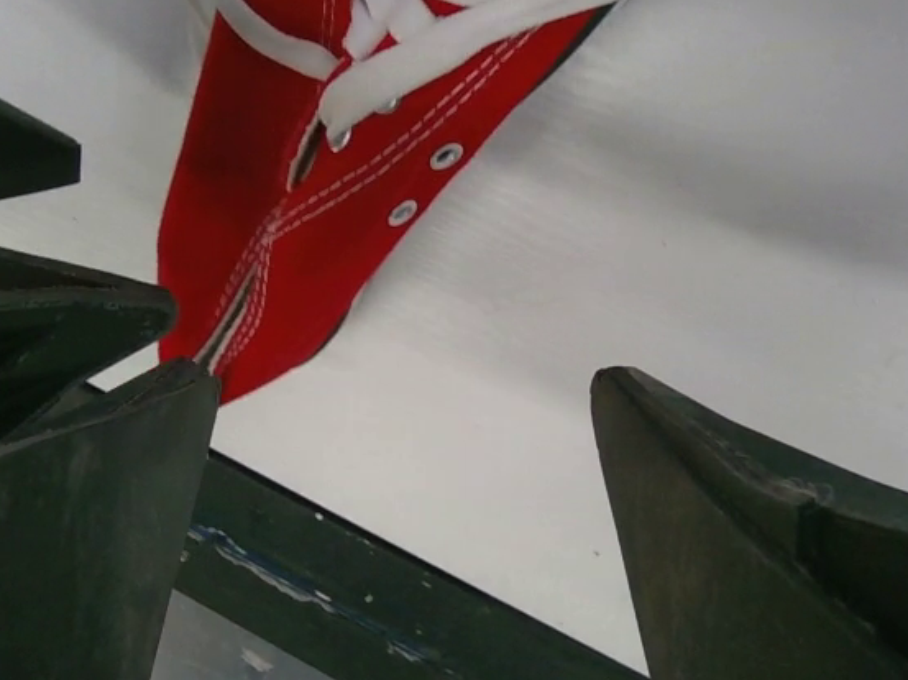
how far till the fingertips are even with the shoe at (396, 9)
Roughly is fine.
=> about 5 centimeters
